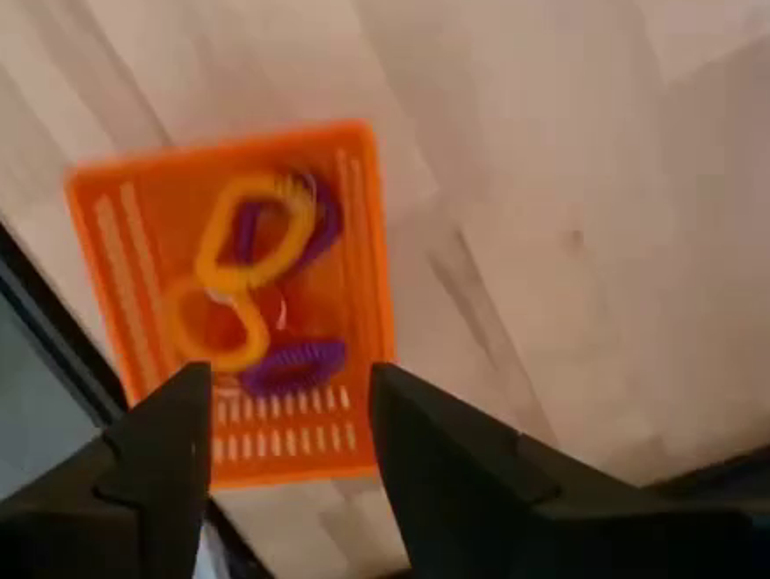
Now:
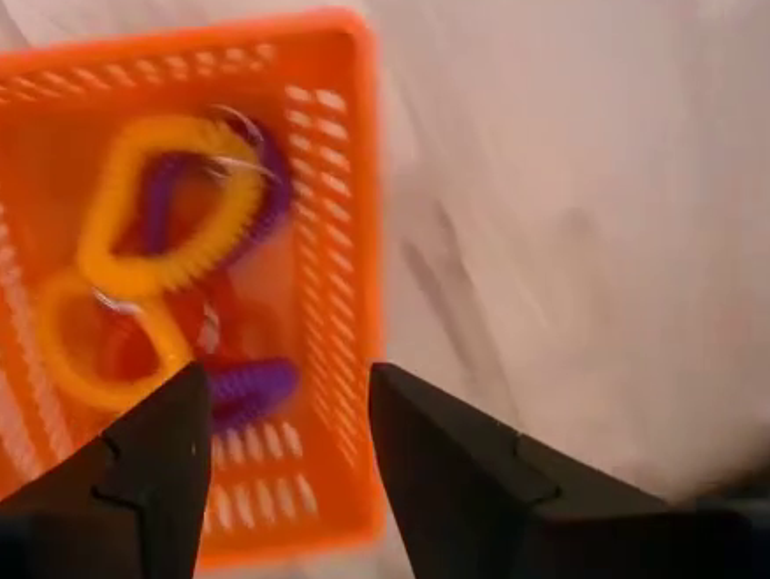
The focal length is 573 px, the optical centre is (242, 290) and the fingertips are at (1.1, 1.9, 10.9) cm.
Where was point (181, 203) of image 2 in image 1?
[263, 230]
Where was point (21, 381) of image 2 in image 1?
[156, 345]
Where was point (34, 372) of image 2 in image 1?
[164, 340]
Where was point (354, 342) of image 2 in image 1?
[377, 333]
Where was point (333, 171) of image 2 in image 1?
[359, 212]
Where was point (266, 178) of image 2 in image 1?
[317, 215]
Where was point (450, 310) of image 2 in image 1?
[468, 306]
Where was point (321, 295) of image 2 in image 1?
[359, 295]
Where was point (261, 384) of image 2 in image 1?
[319, 356]
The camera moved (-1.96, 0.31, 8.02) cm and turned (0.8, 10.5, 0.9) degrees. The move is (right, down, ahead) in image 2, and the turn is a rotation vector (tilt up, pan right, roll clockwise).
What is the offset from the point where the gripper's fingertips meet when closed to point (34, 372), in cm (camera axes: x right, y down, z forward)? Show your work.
Same point in image 1: (164, 340)
Lens distortion: small
With the camera's turn undone = (164, 340) rotated by (-0.8, -10.5, -0.9) degrees = (54, 353)
Shift in x = 54 − 34 = 20 px
Pixels from centre = 54 − 242 = -188 px
Depth = (focal length × move right − pixels from centre × move ahead) / shift = (573 × (-1.96) − (-188) × 8.02) / 20 = (-1123.08 − (-1507.76)) / 20 = 384.68 / 20 = 19.2 cm
Right of the camera = (x − centre x) × depth / focal length = (34 − 242) × 19.2 / 573 = -7.0 cm
Down from the camera = (y − centre y) × depth / focal length = (372 − 290) × 19.2 / 573 = 2.7 cm
Offset = (right, down, depth) − fingertips = (-7.0, 2.7, 19.2) − (1.1, 1.9, 10.9) = (-8.1, 0.8, 8.3) cm
Is that point where the fingertips would close? no
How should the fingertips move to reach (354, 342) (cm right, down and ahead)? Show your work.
Same point in image 1: (377, 333)
Lens distortion: small
With the camera's turn undone = (377, 333) rotated by (-0.8, -10.5, -0.9) degrees = (270, 339)
Shift in x = 270 − 354 = -84 px
Pixels from centre = 270 − 242 = 28 px
Depth = (focal length × move right − pixels from centre × move ahead) / shift = (573 × (-1.96) − 28 × 8.02) / (-84) = (-1123.08 − 224.56) / (-84) = -1347.64 / (-84) = 16.0 cm
Right of the camera = (x − centre x) × depth / focal length = (354 − 242) × 16.0 / 573 = 3.1 cm
Down from the camera = (y − centre y) × depth / focal length = (342 − 290) × 16.0 / 573 = 1.5 cm
Offset = (right, down, depth) − fingertips = (3.1, 1.5, 16.0) − (1.1, 1.9, 10.9) = (2.0, -0.4, 5.1) cm
Is that point where the fingertips would close? no
